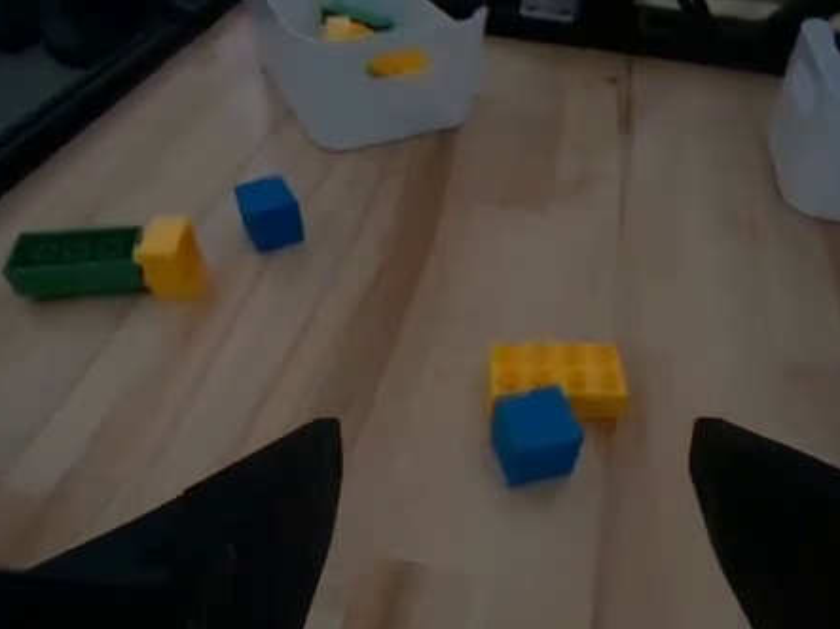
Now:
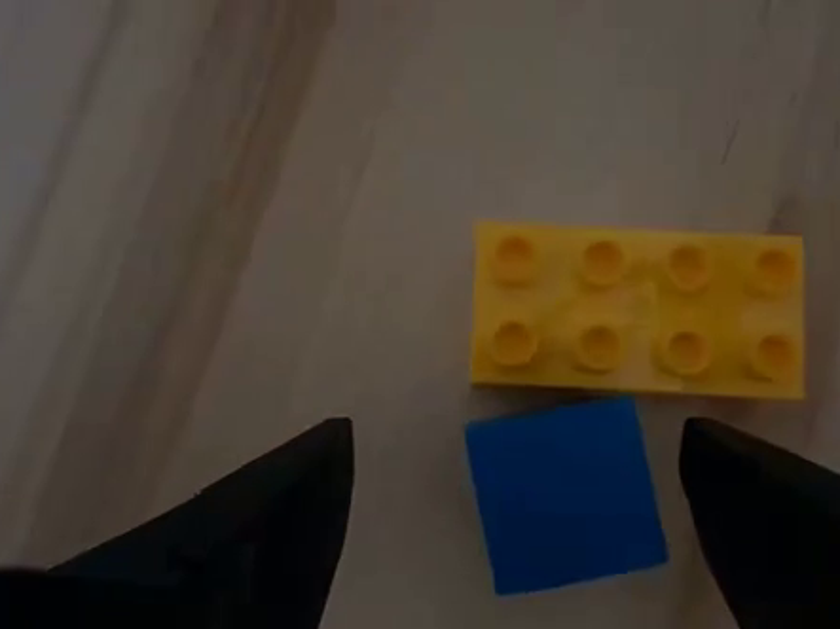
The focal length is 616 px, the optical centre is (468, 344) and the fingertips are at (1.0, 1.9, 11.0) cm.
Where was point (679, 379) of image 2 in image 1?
[577, 388]
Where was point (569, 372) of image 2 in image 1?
[534, 386]
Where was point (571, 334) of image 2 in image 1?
[533, 373]
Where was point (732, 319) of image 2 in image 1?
[594, 367]
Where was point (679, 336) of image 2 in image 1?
[574, 371]
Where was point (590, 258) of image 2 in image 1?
[535, 351]
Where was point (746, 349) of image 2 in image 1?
[601, 376]
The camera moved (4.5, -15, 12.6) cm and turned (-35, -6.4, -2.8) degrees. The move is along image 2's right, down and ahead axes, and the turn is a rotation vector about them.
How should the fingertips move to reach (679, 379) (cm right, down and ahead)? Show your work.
Match in image 1: (577, 388)
Lens distortion: small
Without the rotation = (577, 388) rotated by (35, 6.4, 2.8) degrees = (684, -21)
Disparity in y = -21 - 379 = -400 px
Pixels from centre = -21 - 344 = -365 px
Depth = (focal length · move down - pixels from centre · move ahead) / disparity = (616 · (-15) - (-365) · 12.6) / (-400) = (-9240 - (-4599)) / (-400) = -4641 / (-400) = 11.6 cm
Right of the camera = (x - centre x) · depth / focal length = (679 - 468) · 11.6 / 616 = 4.0 cm
Down from the camera = (y - centre y) · depth / focal length = (379 - 344) · 11.6 / 616 = 0.7 cm
Offset = (right, down, depth) - fingertips = (4.0, 0.7, 11.6) - (1.0, 1.9, 11.0) = (3.0, -1.2, 0.6) cm
Between the fingers? maybe
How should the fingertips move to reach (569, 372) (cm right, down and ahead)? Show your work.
Match in image 1: (534, 386)
Lens distortion: small
Without the rotation = (534, 386) rotated by (35, 6.4, 2.8) degrees = (632, -25)
Disparity in y = -25 - 372 = -397 px
Pixels from centre = -25 - 344 = -369 px
Depth = (focal length · move down - pixels from centre · move ahead) / disparity = (616 · (-15) - (-369) · 12.6) / (-397) = (-9240 - (-4649.4)) / (-397) = -4590.6 / (-397) = 11.6 cm
Right of the camera = (x - centre x) · depth / focal length = (569 - 468) · 11.6 / 616 = 1.9 cm
Down from the camera = (y - centre y) · depth / focal length = (372 - 344) · 11.6 / 616 = 0.5 cm
Offset = (right, down, depth) - fingertips = (1.9, 0.5, 11.6) - (1.0, 1.9, 11.0) = (0.9, -1.4, 0.6) cm
Between the fingers? maybe
